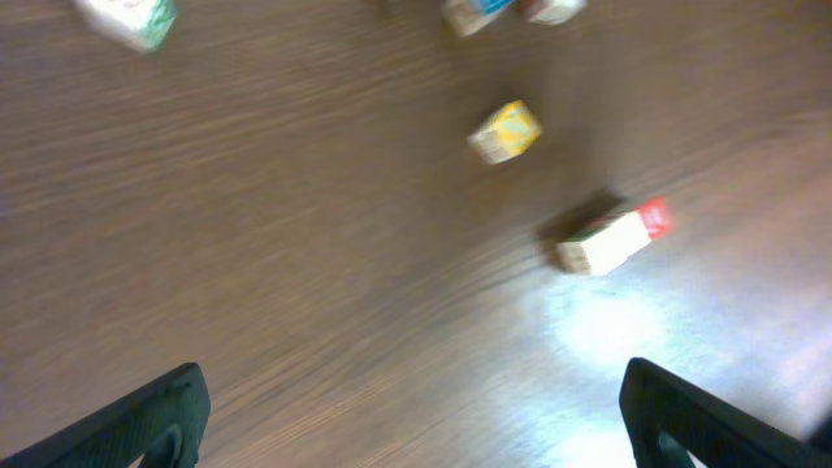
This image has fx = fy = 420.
the red-edged block left or right of hand = Right
remaining TCP advance to the red-edged block = 0.257 m
